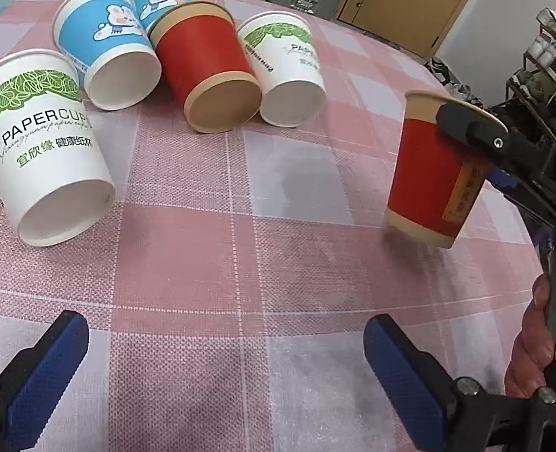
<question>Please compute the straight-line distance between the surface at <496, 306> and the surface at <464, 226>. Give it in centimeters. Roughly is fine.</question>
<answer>8 cm.</answer>
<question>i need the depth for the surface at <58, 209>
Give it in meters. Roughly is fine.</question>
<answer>0.12 m.</answer>
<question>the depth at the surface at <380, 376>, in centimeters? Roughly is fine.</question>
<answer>10 cm.</answer>
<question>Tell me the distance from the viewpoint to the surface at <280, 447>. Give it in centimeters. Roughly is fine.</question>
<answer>13 cm.</answer>
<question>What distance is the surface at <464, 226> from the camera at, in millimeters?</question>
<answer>291 mm.</answer>
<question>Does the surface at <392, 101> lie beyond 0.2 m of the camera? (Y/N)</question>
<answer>Y.</answer>
